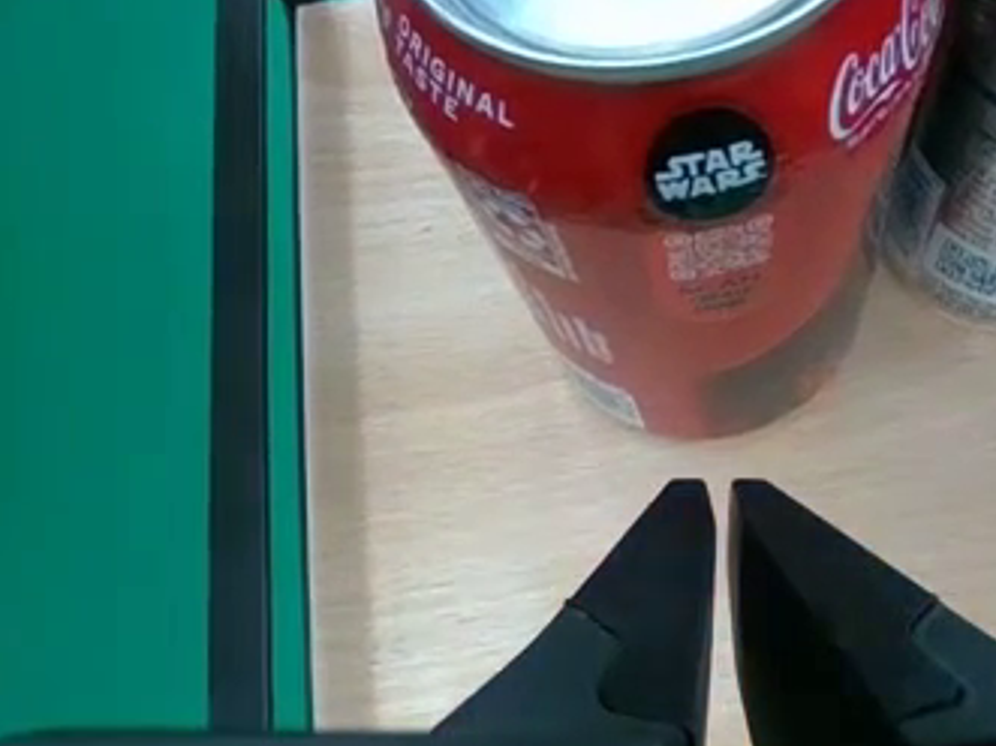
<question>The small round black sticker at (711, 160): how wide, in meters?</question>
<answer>About 0.012 m.</answer>
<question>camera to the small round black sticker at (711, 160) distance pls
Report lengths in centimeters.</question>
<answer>The depth is 9.8 cm.</answer>
